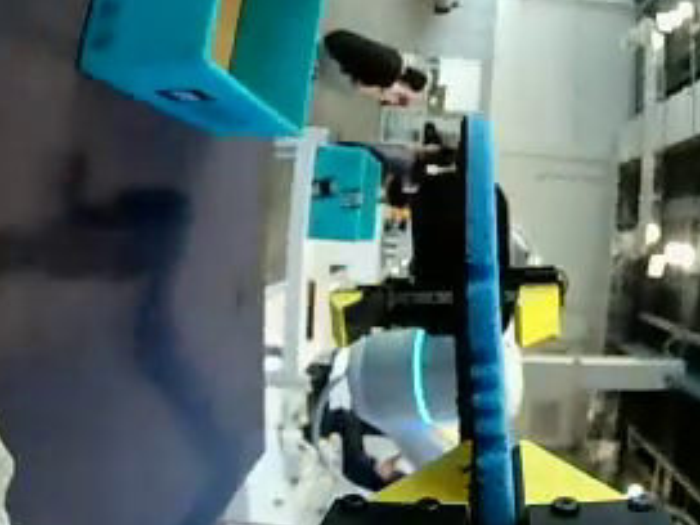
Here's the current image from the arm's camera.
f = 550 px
> For this image, determine the depth of point (286, 431).
3.64m.
> need distance point (603, 289) to point (158, 202)
7.36m.
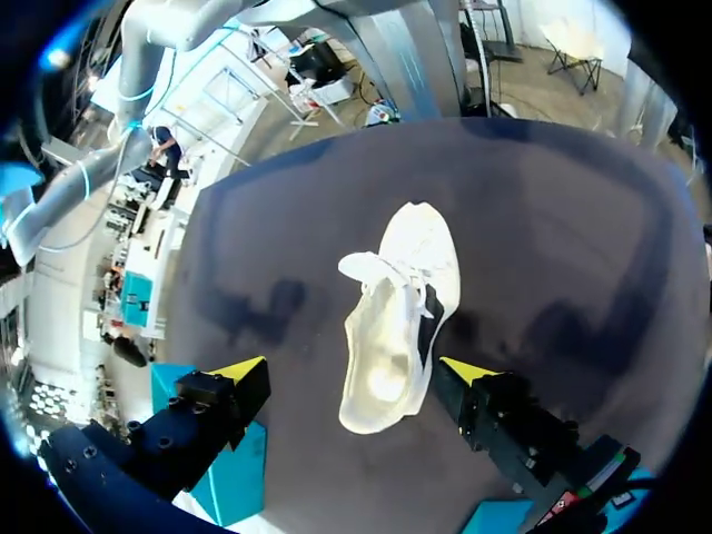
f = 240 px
> For this image, determine the depth of point (438, 413).
0.26m.
> need distance point (438, 413) to point (225, 356)
0.46m.
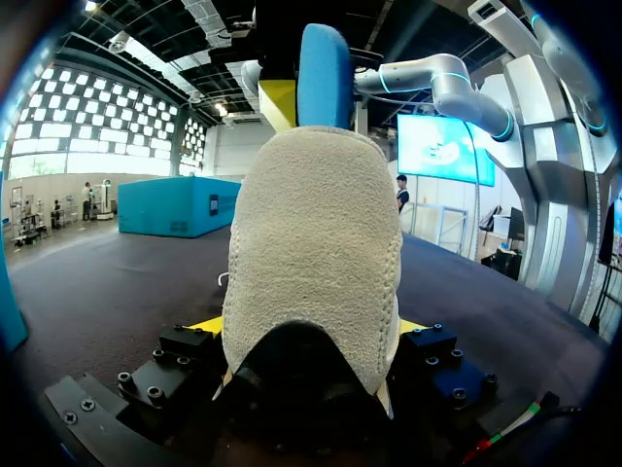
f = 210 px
> For this image, determine the depth of point (473, 265).
0.34m.
> need distance point (464, 208) to point (183, 162)
7.72m.
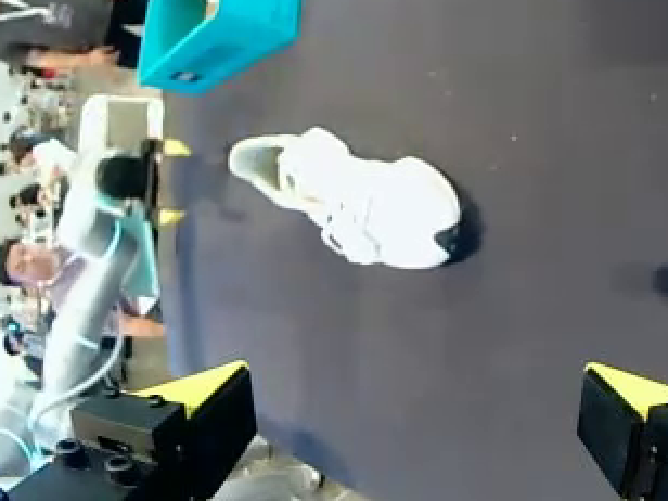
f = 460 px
> For this image, determine the depth of point (610, 66).
0.30m.
> need distance point (562, 9) to point (92, 85)
7.24m.
